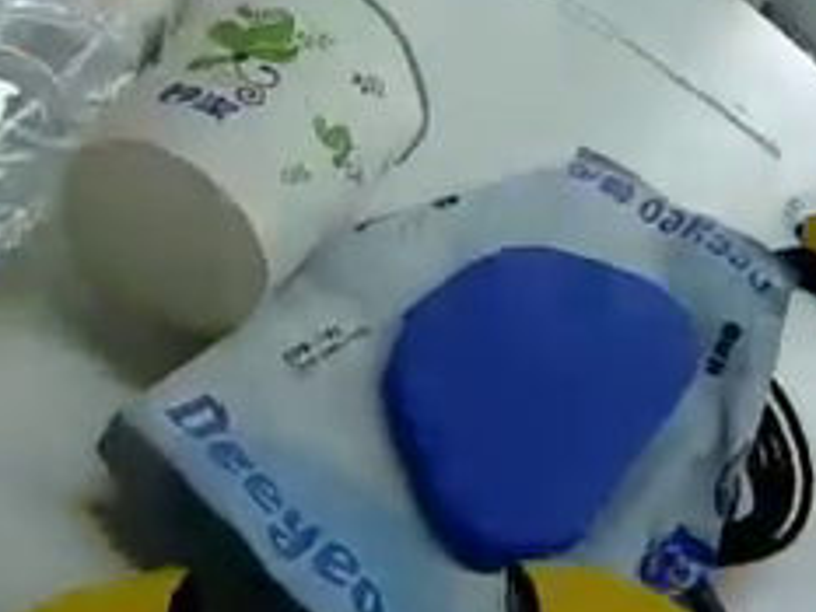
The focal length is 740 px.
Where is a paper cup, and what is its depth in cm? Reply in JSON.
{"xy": [246, 138], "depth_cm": 14.8}
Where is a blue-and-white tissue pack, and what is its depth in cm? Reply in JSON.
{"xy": [492, 417], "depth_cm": 17.3}
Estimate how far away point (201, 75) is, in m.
0.153
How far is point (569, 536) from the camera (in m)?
0.157
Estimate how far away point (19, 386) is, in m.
0.146
